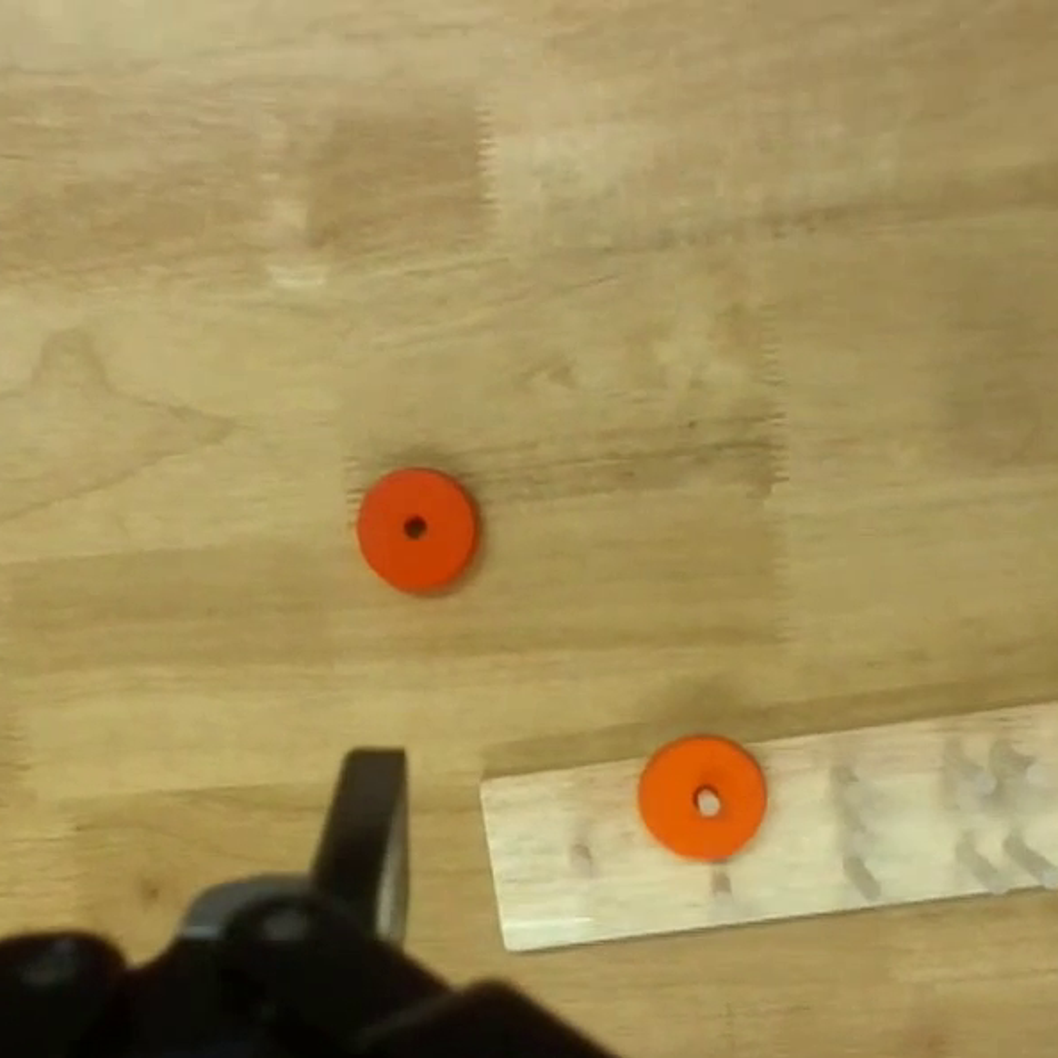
the orange disc at (697, 781) aperture needed: 3.8 centimetres
the orange disc at (697, 781) distance from viewpoint: 38.7 centimetres
